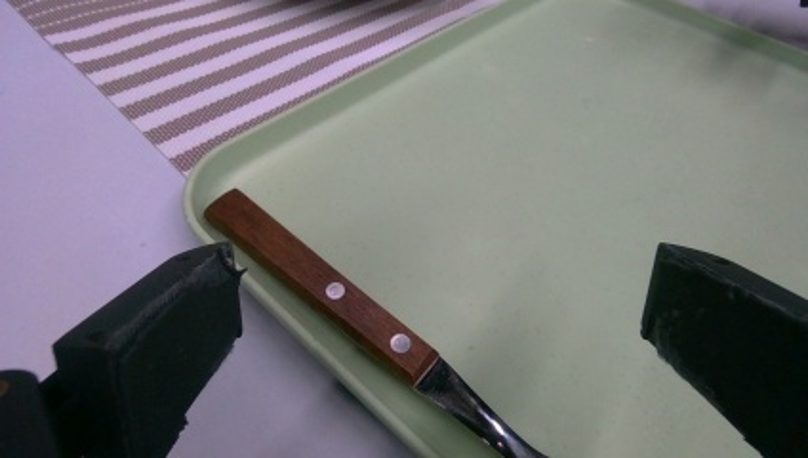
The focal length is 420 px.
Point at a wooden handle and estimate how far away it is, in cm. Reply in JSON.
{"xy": [237, 216], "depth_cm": 15.2}
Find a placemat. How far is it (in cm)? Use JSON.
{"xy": [201, 65], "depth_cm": 22.7}
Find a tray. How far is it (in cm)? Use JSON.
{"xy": [576, 134], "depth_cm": 22.4}
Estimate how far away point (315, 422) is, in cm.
12.7
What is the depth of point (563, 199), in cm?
19.3
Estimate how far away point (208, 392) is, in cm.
12.9
